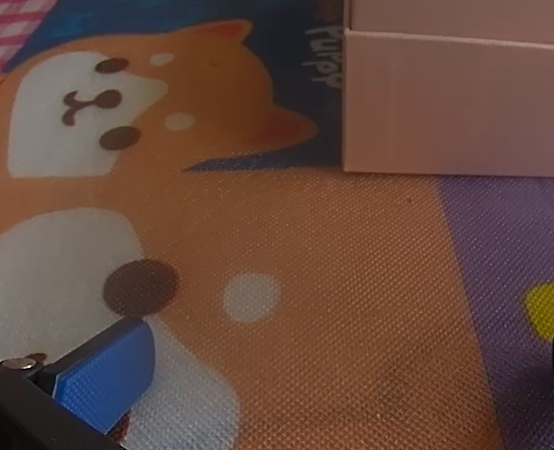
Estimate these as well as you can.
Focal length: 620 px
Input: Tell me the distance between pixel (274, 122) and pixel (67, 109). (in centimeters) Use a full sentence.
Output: The real-world distance between pixel (274, 122) and pixel (67, 109) is approximately 9.4 cm.
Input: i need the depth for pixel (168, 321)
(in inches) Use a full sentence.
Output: Pixel (168, 321) is at a depth of 6.7 in.
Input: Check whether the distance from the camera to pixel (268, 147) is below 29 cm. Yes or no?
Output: Yes
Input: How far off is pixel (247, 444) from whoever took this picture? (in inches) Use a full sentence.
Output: The range from the camera to pixel (247, 444) is 5.5 in.
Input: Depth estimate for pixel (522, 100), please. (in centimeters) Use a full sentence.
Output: Pixel (522, 100) lies at roughly 18.0 cm from the camera.
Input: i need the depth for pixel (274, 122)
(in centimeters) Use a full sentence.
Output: The camera is separated from pixel (274, 122) by 24.0 cm.
